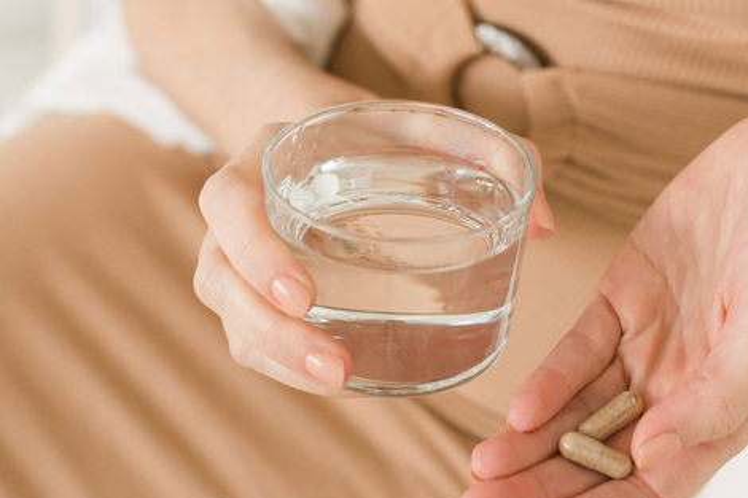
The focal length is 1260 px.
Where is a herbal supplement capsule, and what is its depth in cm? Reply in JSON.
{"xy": [594, 455], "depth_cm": 34.0}
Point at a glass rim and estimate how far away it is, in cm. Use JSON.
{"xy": [412, 110], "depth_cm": 36.2}
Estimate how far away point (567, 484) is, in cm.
34.0
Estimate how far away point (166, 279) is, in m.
0.458
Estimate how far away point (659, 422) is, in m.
0.314
